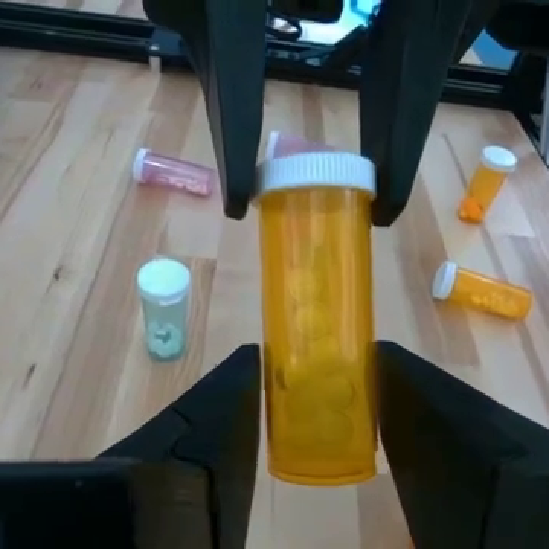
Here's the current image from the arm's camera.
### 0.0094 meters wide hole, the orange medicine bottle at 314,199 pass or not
no

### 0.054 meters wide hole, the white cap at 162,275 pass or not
yes

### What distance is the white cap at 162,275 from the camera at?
25.4 centimeters

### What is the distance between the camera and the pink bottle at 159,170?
38.9 centimeters

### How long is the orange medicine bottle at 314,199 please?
6.1 centimeters

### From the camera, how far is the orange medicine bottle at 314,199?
9.2 centimeters

